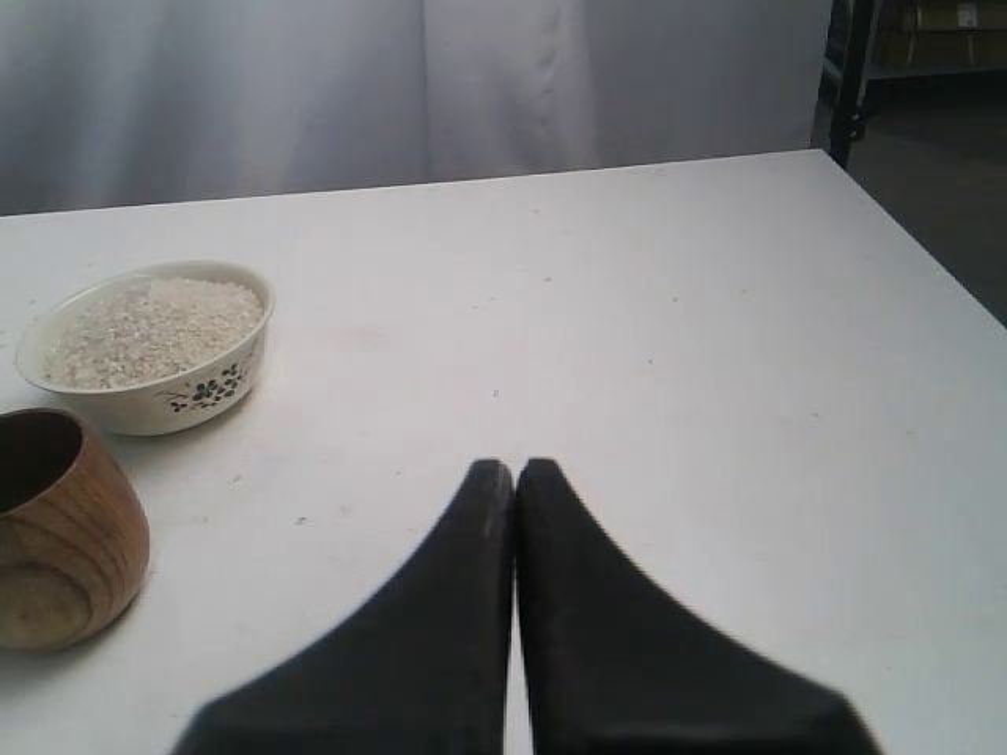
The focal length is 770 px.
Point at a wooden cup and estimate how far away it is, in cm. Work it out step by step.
Position in the image: (74, 534)
Edges: (74, 417), (74, 642)
Size in the image = 642 - 417 = 225 px
True size ≈ 8.5 cm
Distance from the camera = focal length · true size / size in the image = 770 · 8.5 / 225 = 29.1 cm
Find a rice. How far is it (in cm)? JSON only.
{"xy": [154, 329], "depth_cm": 41.8}
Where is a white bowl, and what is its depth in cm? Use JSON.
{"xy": [169, 405], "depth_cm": 37.6}
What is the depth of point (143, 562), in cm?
32.1
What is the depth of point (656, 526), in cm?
34.3
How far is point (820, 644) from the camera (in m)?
0.292
